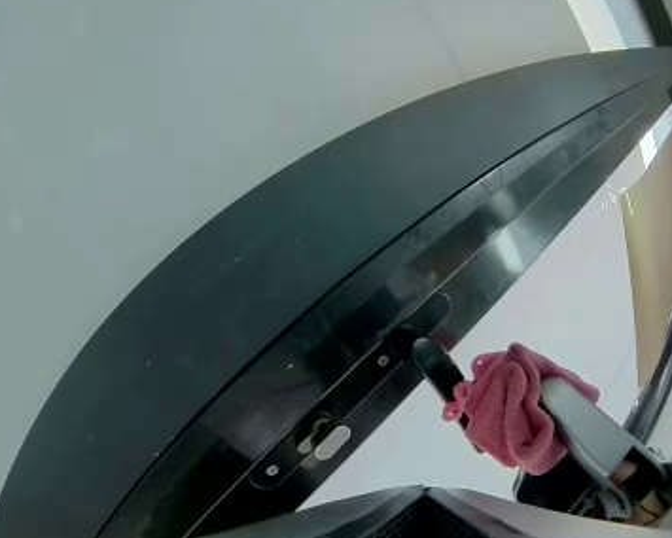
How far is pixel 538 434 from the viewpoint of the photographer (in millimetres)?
136

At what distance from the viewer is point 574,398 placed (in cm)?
13.6

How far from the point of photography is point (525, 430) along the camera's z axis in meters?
0.141

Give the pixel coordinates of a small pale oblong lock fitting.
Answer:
[328, 446]

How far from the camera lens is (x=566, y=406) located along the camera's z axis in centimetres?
13.6

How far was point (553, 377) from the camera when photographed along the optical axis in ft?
0.501

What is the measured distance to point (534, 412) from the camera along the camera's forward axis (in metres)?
0.142

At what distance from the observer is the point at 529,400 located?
0.486 feet
